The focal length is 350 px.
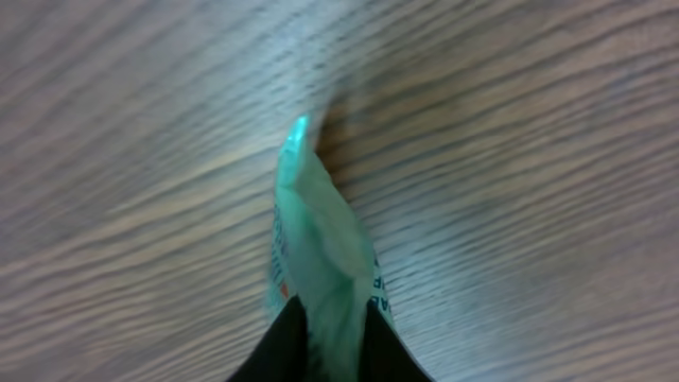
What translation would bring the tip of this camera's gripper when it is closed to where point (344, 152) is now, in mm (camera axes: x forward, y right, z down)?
(58, 4, -51)

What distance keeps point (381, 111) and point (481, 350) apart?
14.3 cm

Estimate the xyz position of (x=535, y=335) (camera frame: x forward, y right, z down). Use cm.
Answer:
(18.6, 10.8, 8.0)

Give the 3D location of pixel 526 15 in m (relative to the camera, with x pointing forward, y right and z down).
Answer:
(0.133, 0.074, -0.068)

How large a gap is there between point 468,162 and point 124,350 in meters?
0.21

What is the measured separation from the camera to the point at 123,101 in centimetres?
14.7

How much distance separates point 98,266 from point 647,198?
0.27m

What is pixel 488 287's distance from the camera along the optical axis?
17.5cm

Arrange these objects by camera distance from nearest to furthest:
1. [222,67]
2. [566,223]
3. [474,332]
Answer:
[222,67], [566,223], [474,332]

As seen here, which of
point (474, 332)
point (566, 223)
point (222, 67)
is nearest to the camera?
point (222, 67)

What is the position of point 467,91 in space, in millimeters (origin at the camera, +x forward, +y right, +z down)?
(143, 55, -41)

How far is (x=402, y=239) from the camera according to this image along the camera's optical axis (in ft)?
0.55

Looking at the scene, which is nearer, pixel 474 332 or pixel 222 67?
pixel 222 67

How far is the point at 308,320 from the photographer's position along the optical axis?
0.08 m

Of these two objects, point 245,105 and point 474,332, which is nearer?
point 245,105

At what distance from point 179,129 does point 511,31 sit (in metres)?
0.14

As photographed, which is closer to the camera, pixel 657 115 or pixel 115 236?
pixel 657 115

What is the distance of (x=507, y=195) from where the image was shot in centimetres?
15.9

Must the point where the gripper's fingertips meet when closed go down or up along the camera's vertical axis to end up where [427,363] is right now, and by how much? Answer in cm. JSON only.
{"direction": "down", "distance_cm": 6.3}

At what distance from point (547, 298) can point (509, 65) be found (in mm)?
121

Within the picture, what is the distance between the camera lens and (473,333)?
0.19 metres

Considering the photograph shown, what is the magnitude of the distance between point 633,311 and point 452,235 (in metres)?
0.11

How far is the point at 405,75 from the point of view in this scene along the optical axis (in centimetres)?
14.2

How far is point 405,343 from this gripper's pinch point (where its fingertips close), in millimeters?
113

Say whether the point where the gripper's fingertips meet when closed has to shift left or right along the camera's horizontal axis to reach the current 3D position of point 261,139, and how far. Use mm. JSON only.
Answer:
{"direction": "left", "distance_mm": 33}

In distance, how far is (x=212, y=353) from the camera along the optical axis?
0.19 m

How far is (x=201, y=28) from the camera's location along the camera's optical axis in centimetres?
13.7
